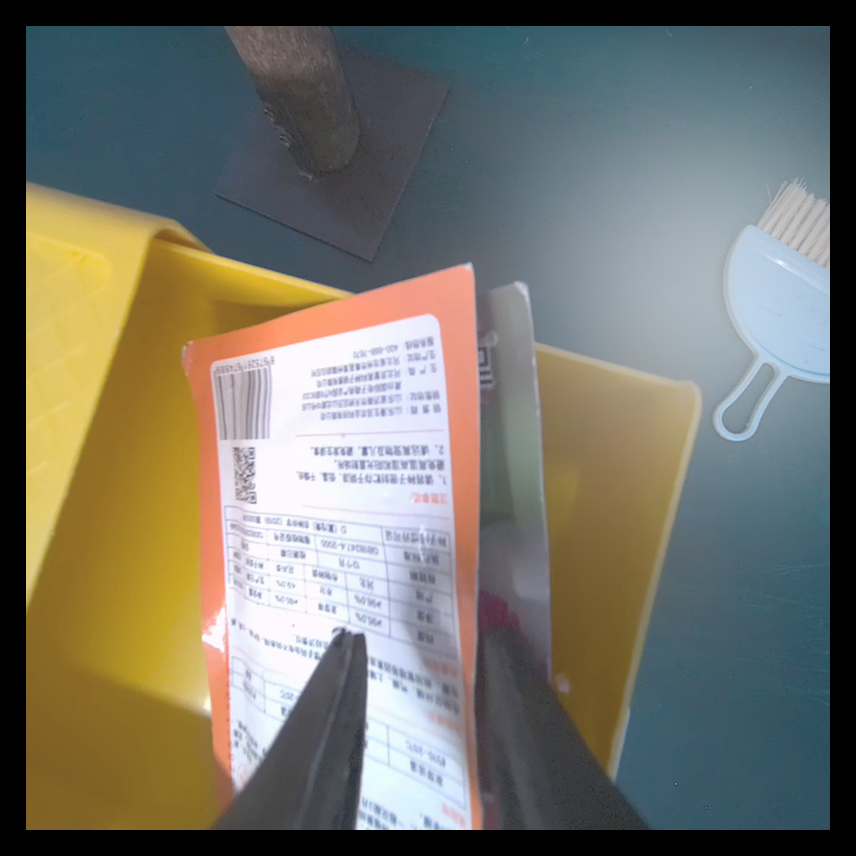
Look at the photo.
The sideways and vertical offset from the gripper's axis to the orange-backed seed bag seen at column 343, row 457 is 24 mm left and 24 mm up.
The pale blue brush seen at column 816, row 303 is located 349 mm from the end effector's fingertips.
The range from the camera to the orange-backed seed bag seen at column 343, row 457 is 120 mm.
